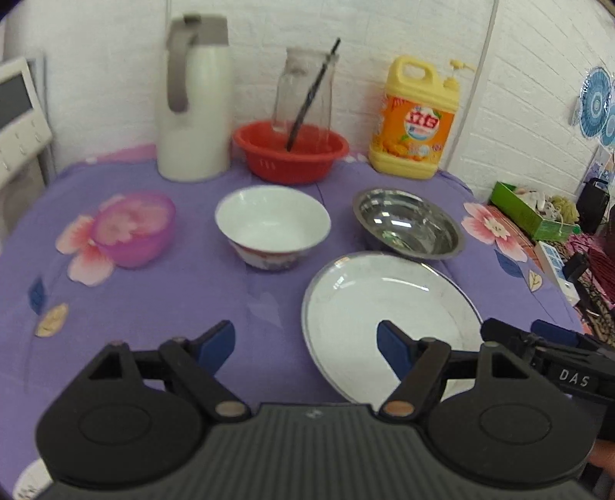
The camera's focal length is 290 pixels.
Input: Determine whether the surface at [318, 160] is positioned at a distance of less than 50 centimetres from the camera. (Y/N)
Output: Y
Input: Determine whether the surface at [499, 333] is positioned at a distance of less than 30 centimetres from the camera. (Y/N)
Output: Y
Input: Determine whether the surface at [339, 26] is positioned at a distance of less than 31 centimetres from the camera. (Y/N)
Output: N
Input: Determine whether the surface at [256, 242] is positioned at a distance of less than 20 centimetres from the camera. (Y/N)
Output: N
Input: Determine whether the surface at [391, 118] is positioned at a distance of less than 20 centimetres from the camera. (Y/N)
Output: N
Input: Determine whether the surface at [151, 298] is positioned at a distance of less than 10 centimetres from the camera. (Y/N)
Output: N
